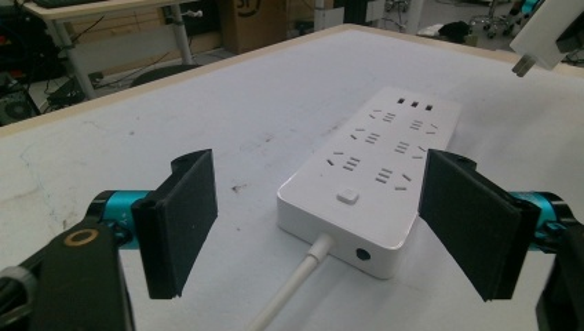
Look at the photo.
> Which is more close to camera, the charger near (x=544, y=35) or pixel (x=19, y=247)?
pixel (x=19, y=247)
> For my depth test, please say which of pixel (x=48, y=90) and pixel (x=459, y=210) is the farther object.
pixel (x=48, y=90)
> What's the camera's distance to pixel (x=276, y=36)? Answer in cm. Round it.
roughly 270 cm
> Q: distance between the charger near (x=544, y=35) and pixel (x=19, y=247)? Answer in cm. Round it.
roughly 43 cm
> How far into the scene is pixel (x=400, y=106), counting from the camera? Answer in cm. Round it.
roughly 30 cm
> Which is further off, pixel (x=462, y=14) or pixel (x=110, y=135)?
pixel (x=462, y=14)
